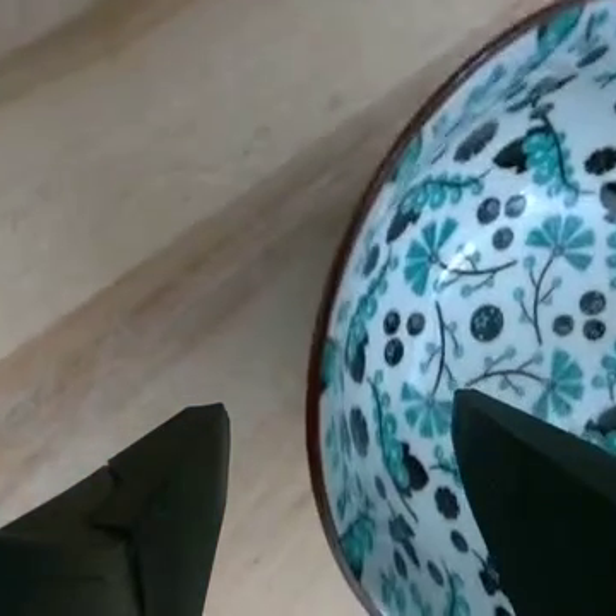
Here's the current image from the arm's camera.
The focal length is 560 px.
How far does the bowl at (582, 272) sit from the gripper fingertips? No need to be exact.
About 6cm.
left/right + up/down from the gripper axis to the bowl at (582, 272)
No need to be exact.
6cm right / 2cm up.
